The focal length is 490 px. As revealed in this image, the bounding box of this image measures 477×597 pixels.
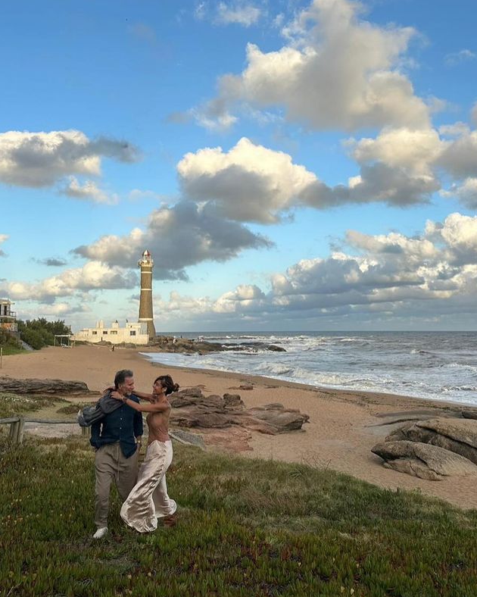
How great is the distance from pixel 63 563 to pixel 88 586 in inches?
31.7

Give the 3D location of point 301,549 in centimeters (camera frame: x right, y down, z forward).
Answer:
(91, 360, 709)

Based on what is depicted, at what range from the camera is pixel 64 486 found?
9955 mm

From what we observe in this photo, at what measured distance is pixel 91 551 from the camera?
6747 millimetres

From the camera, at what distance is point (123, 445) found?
7744 mm

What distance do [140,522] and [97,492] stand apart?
32.6 inches

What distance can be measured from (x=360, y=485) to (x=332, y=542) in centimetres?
554

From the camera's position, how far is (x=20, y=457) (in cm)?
1224

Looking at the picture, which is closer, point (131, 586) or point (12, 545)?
point (131, 586)

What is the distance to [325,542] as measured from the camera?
7488 mm

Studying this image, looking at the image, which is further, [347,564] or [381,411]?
[381,411]

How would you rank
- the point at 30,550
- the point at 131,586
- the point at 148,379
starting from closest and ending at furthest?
the point at 131,586
the point at 30,550
the point at 148,379

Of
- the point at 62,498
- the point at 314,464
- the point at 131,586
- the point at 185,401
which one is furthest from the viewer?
the point at 185,401

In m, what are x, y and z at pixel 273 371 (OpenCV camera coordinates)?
(3.97, 8.28, 55.27)

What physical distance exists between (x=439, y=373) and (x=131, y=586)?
52.7m

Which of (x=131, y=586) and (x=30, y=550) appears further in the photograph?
(x=30, y=550)

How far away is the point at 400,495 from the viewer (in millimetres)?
11914

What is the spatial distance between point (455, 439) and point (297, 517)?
411 inches

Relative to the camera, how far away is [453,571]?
6.53 m

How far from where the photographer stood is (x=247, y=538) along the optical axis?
7463mm

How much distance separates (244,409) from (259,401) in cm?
566

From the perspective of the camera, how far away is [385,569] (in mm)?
6391

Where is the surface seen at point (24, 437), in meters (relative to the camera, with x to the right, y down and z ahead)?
(-6.40, 4.19, 14.95)
